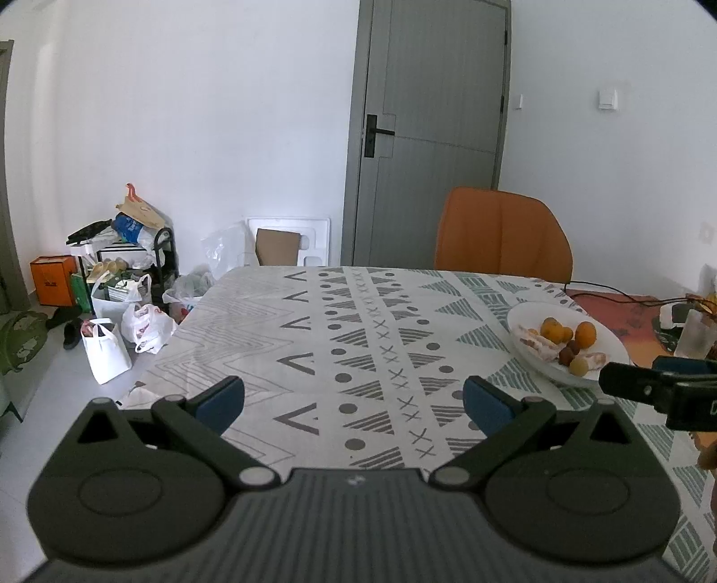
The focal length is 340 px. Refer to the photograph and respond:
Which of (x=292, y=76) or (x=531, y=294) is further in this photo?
(x=292, y=76)

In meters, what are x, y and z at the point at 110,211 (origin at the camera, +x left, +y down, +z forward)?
(1.501, -0.538, 1.574)

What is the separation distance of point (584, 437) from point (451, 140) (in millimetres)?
1854

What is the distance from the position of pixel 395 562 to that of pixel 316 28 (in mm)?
1914

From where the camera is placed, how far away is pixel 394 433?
293mm

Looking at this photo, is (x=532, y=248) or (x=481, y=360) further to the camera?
(x=532, y=248)

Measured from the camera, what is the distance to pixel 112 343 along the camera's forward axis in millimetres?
1113

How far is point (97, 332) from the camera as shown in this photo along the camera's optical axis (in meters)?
1.070

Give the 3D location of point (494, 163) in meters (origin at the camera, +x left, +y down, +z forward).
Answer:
(-0.794, -0.783, 1.690)

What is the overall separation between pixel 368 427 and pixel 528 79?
1824mm

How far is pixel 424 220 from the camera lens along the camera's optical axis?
1808mm

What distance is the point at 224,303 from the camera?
0.483m

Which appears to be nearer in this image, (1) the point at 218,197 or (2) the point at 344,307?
(2) the point at 344,307

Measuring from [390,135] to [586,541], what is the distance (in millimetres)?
1797

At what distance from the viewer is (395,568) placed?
0.120 ft

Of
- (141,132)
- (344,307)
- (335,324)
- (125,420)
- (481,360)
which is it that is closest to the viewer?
(125,420)

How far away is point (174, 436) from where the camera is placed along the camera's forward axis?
0.236 feet

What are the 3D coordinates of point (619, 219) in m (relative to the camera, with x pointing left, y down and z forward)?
(-0.919, -0.280, 0.866)

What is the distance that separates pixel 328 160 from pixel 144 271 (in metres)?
1.155

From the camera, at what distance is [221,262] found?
1.599 metres

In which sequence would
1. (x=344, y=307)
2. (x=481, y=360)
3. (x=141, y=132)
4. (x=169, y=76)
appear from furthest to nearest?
(x=141, y=132)
(x=169, y=76)
(x=344, y=307)
(x=481, y=360)

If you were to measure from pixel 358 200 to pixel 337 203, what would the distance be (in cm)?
11.6

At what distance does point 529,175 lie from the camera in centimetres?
141.6
